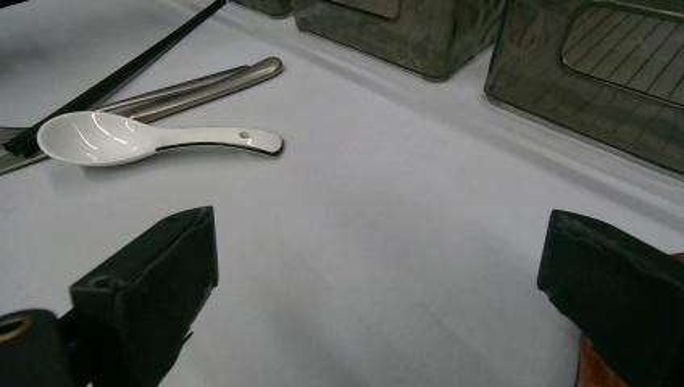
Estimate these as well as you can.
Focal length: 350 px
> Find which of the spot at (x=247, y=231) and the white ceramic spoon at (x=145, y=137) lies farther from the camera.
the white ceramic spoon at (x=145, y=137)
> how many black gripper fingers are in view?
Two.
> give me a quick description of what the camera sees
A white tabletop with a white spoon and metal utensils at the upper left, dark see-through bins along the top right, and black gripper fingers in the foreground.
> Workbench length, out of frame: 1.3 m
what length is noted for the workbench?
The workbench is noted as 1.3 m long.
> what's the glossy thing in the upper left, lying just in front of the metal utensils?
It's a white ceramic spoon with a hole near the end of its handle.
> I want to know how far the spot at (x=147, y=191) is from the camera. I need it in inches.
~7.3 in
